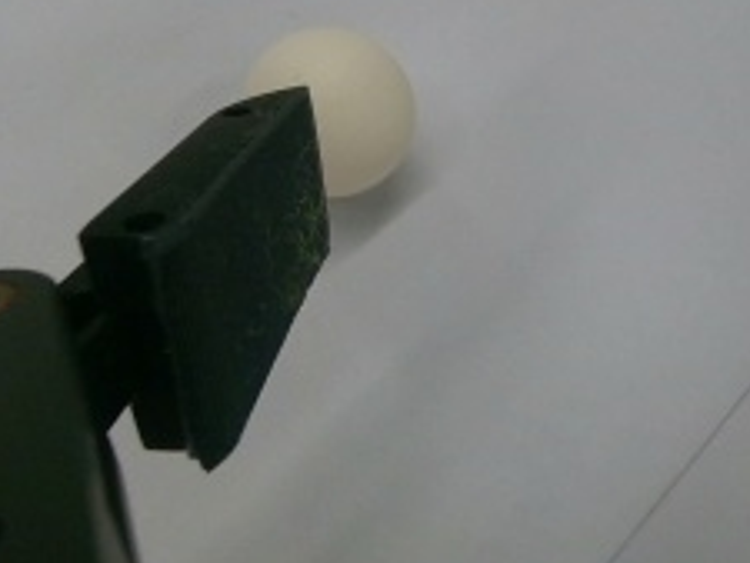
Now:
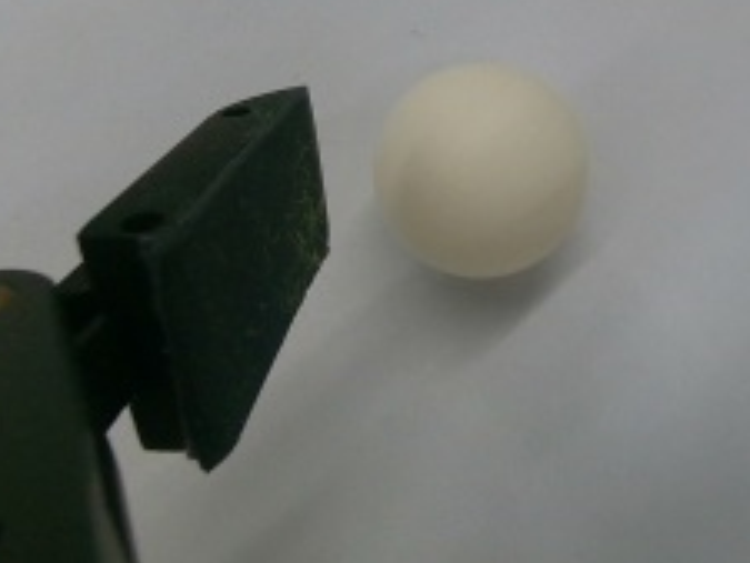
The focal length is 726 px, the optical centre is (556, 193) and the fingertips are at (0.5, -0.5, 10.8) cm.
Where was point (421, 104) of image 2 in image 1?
[273, 60]
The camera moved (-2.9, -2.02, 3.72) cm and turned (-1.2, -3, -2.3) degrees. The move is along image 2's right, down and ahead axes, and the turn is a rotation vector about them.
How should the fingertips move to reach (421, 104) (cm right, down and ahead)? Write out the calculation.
In image 1: (273, 60)
Lens distortion: small
Without the rotation = (273, 60) rotated by (1.2, 3, 2.3) degrees = (321, 36)
Parallax in x = 321 - 421 = -100 px
Pixels from centre = 321 - 556 = -235 px
Depth = (focal length * move right - pixels from centre * move ahead) / parallax = (726 * (-2.9) - (-235) * 3.72) / (-100) = (-2105.4 - (-874.2)) / (-100) = -1231.2 / (-100) = 12.3 cm
Right of the camera = (x - centre x) * depth / focal length = (421 - 556) * 12.3 / 726 = -2.3 cm
Down from the camera = (y - centre y) * depth / focal length = (104 - 193) * 12.3 / 726 = -1.5 cm
Offset = (right, down, depth) - fingertips = (-2.3, -1.5, 12.3) - (0.5, -0.5, 10.8) = (-2.8, -1.0, 1.5) cm
Between the fingers? no
